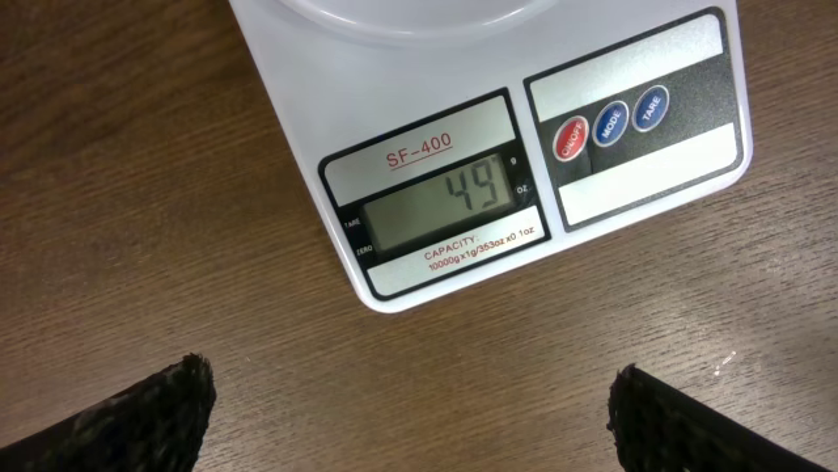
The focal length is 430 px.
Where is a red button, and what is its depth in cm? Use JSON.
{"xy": [571, 135], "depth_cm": 14.7}
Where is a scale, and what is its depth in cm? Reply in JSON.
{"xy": [504, 125], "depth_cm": 14.5}
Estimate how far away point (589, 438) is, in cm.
18.6
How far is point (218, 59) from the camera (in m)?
0.159
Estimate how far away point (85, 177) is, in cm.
16.5
